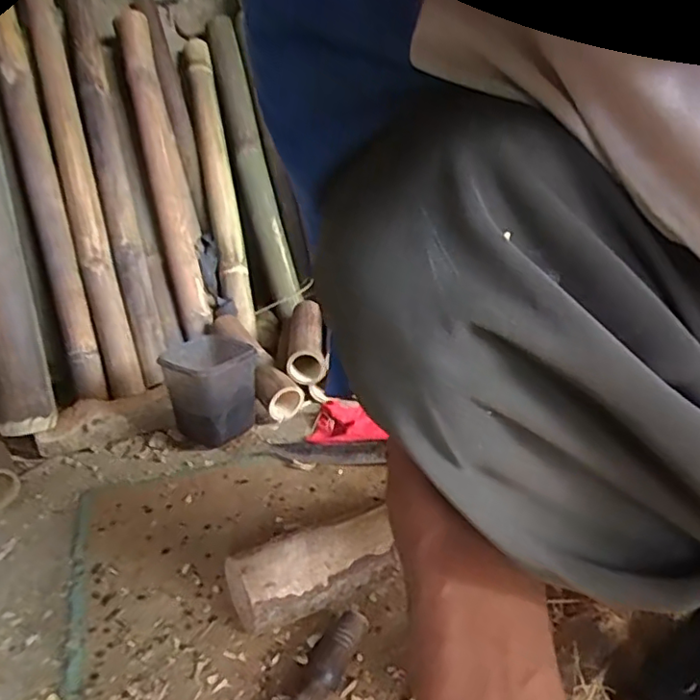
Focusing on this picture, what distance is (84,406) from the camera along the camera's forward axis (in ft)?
2.899

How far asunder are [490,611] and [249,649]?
320mm

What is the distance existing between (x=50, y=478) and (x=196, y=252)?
0.491 meters

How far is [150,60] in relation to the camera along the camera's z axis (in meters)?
1.138

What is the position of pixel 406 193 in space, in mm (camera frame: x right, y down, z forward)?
(17, -47, 182)

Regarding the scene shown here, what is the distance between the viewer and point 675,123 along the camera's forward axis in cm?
15.8

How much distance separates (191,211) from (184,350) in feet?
1.205

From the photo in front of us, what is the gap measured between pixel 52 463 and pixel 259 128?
0.765 metres

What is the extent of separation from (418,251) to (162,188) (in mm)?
987

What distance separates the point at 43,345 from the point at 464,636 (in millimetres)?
733

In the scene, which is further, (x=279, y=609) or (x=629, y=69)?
(x=279, y=609)

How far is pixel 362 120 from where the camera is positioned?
215 millimetres

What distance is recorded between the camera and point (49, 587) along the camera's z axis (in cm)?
60.0

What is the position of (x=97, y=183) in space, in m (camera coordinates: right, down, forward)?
(-0.431, -0.285, 1.040)

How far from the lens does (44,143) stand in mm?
1055

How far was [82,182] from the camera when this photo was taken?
40.39 inches

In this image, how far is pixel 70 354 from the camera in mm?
922

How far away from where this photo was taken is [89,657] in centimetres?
52.1

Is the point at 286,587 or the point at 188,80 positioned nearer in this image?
the point at 286,587

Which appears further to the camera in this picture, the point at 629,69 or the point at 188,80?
the point at 188,80

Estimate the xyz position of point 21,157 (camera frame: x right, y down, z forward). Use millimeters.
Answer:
(-538, -316, 998)

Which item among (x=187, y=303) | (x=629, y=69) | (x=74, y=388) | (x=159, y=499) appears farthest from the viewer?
(x=187, y=303)

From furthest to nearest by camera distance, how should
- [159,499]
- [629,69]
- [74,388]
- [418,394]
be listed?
[74,388] > [159,499] > [418,394] > [629,69]
